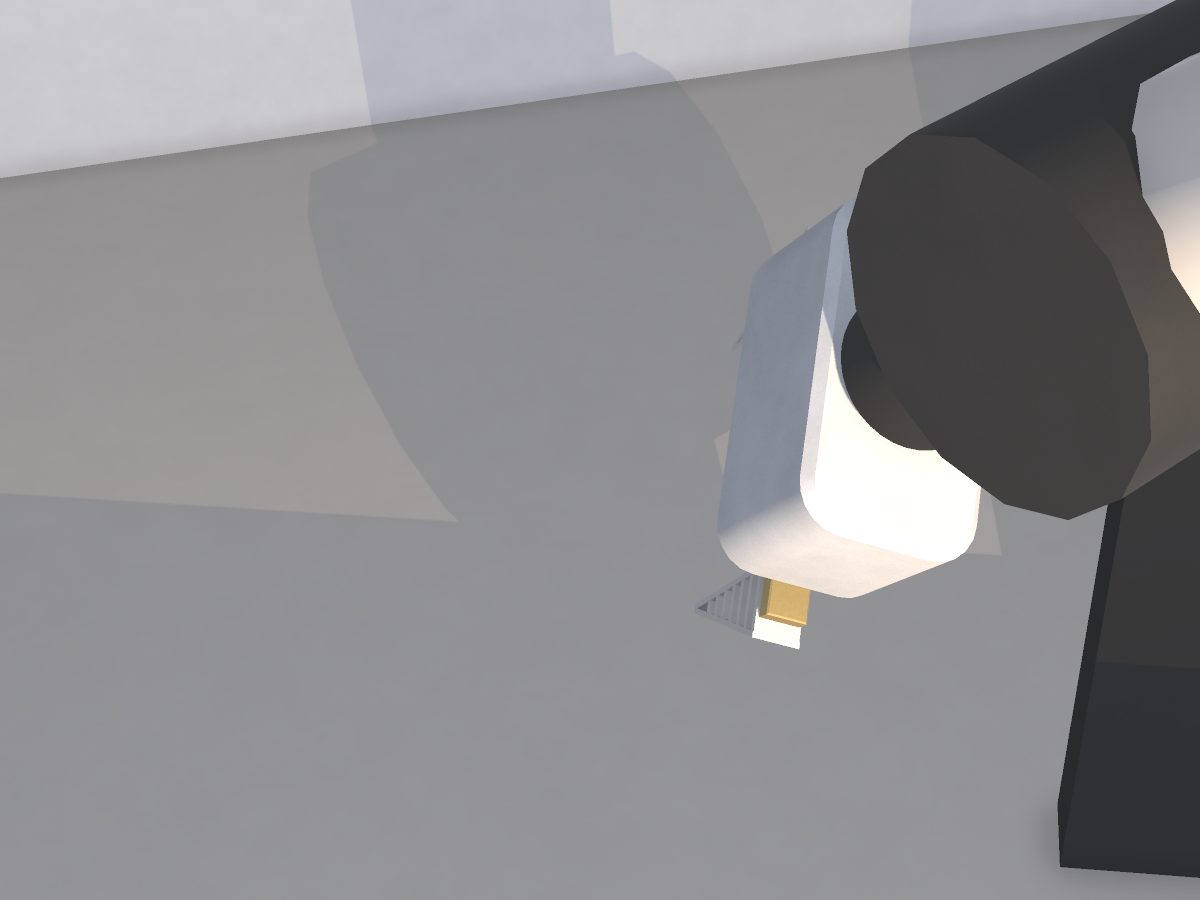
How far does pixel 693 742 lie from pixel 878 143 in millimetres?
1115

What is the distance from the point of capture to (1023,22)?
3315 millimetres

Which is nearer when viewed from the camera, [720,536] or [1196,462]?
[720,536]

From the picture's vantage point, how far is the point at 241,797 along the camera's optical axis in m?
2.295

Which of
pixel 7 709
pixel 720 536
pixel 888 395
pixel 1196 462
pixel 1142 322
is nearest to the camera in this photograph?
pixel 1142 322

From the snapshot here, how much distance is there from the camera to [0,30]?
117.17 inches

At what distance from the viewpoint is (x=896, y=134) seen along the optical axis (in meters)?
3.137

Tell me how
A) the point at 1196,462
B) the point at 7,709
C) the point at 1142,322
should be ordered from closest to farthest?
the point at 1142,322 → the point at 1196,462 → the point at 7,709

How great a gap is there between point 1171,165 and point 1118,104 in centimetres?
2.9

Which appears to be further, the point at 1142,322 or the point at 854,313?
the point at 854,313

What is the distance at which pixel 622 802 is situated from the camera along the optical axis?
2275mm

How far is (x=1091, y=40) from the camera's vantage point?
3301mm

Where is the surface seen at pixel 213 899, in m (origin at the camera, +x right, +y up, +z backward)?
(-0.379, -0.440, -2.201)

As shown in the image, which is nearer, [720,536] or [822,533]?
[822,533]

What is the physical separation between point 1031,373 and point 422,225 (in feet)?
8.299

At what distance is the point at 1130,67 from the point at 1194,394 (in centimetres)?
7.9

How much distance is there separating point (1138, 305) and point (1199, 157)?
0.034 metres

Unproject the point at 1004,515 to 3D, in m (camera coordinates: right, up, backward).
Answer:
(0.462, -0.075, -2.567)

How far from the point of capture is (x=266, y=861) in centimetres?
223.4

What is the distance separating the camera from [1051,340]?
1.674 feet

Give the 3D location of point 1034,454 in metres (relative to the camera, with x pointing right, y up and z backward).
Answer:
(0.103, -0.001, -0.534)

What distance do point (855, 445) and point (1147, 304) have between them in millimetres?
164

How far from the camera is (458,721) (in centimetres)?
236.2
